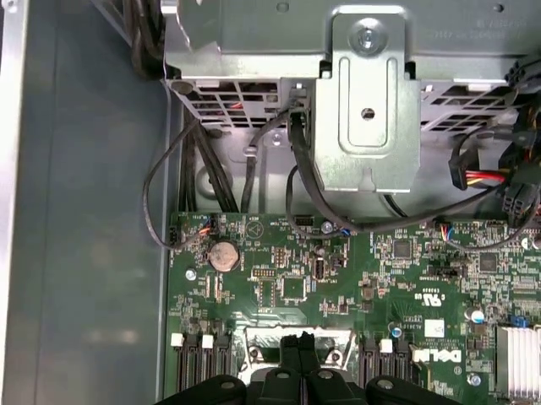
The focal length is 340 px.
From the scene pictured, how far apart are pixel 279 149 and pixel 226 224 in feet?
0.223

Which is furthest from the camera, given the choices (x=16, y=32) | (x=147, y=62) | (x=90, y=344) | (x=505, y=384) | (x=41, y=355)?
(x=505, y=384)

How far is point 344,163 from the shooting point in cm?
15.2

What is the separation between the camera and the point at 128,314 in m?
0.183

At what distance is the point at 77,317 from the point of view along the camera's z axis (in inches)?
5.38

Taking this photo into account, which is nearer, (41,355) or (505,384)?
(41,355)

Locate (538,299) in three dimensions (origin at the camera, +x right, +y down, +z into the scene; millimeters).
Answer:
(182, 62, 223)

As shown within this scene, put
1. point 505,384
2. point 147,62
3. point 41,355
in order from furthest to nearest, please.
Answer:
point 505,384
point 147,62
point 41,355

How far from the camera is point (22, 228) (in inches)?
4.08

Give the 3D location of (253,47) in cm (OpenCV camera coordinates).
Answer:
(-0.8, -7.6, 15.8)

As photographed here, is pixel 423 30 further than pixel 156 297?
No

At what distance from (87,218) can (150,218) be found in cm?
5.6

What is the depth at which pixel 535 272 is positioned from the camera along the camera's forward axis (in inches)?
8.83

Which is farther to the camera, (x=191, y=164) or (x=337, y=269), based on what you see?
(x=191, y=164)

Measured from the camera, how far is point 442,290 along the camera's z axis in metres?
0.227

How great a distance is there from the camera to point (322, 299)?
0.756 feet

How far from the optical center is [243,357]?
0.228m

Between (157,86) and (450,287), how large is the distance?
9.30 inches

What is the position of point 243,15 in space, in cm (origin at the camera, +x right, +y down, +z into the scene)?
(-1.2, -9.1, 15.8)

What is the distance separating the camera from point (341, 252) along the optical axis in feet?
0.759

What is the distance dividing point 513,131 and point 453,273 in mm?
101

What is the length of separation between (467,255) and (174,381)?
219 millimetres
